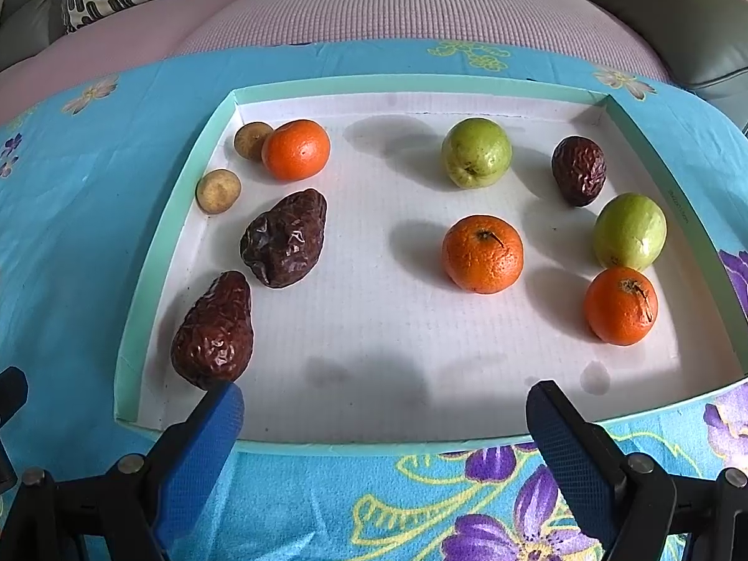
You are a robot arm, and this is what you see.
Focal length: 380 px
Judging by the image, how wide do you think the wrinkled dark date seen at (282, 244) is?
1.2 inches
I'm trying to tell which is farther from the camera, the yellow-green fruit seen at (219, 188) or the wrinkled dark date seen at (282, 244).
the yellow-green fruit
